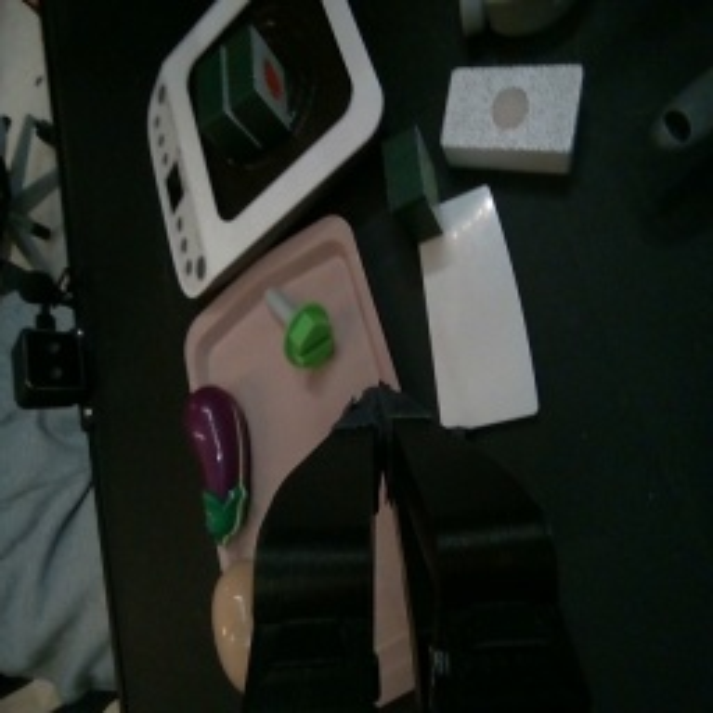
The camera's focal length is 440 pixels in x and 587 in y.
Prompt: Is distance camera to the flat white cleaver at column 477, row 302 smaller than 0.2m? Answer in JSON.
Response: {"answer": false}

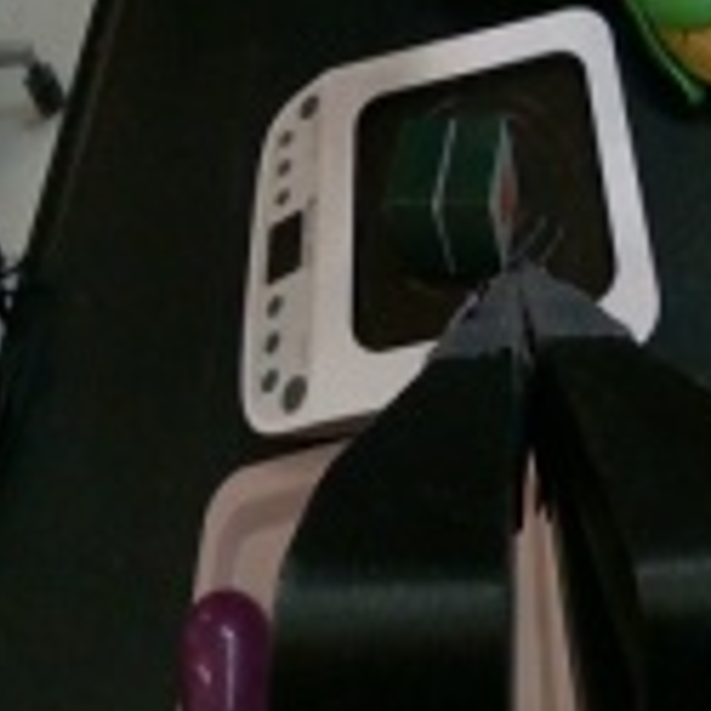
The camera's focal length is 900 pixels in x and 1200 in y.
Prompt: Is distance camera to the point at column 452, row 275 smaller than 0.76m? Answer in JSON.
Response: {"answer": true}

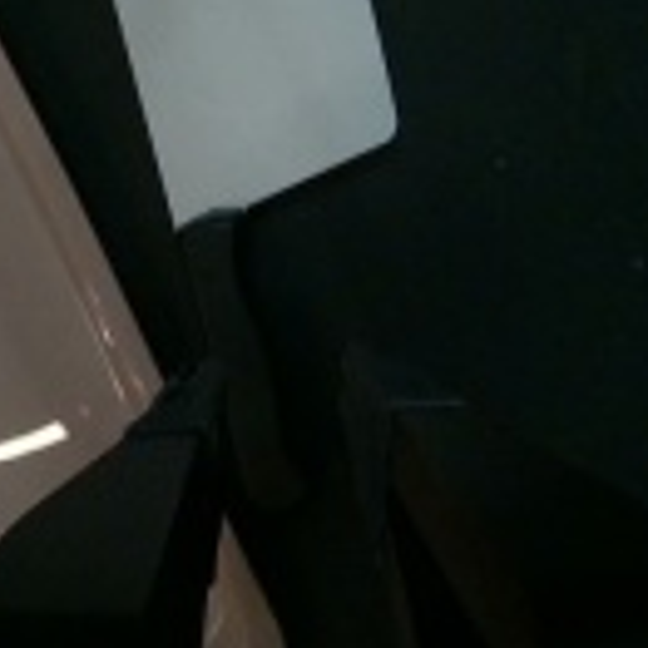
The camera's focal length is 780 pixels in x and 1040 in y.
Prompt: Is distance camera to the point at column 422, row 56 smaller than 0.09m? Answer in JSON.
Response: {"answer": false}

